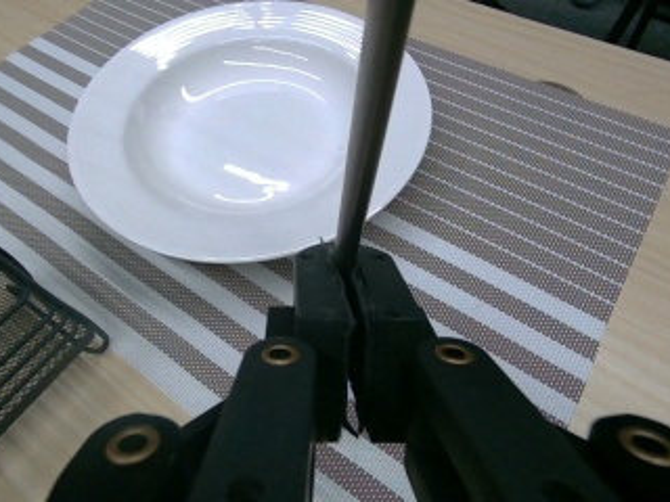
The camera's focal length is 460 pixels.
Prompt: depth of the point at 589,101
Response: Approximately 31.4 cm.

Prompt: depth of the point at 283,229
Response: Approximately 22.6 cm.

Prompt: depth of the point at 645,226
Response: Approximately 26.3 cm.

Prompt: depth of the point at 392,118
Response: Approximately 26.3 cm.

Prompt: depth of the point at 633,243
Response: Approximately 25.8 cm.

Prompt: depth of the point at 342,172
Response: Approximately 25.6 cm.

